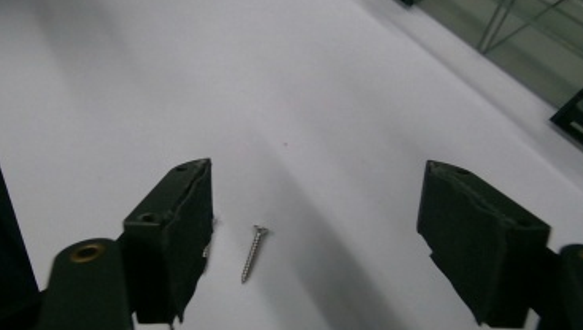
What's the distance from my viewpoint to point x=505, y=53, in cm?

16.0 centimeters

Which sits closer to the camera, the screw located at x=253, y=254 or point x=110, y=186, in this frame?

The screw located at x=253, y=254

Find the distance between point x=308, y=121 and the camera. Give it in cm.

17.1 centimeters

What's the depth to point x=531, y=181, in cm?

14.6 centimeters

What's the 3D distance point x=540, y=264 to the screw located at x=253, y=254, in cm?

10.5 centimeters

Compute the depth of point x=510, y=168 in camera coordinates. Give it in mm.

149 millimeters

